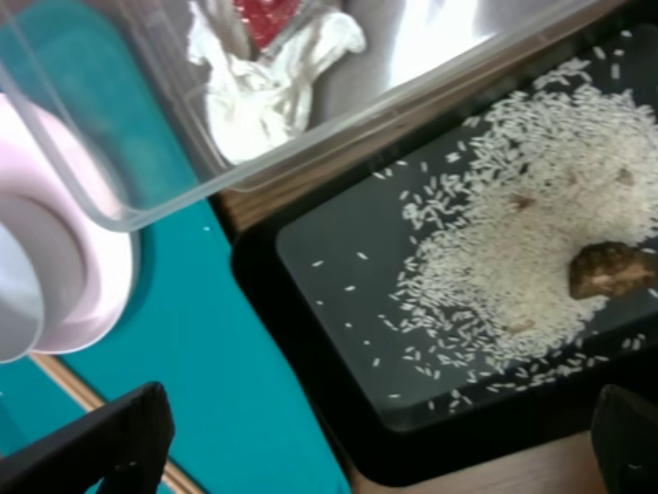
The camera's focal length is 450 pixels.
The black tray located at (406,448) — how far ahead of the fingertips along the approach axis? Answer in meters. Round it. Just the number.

0.15

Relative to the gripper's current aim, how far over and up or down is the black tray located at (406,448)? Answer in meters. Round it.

right by 0.02, down by 0.18

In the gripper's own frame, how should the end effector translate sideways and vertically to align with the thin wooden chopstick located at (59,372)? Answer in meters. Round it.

left by 0.26, down by 0.17

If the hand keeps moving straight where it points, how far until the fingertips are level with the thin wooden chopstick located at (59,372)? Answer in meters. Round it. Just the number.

0.21

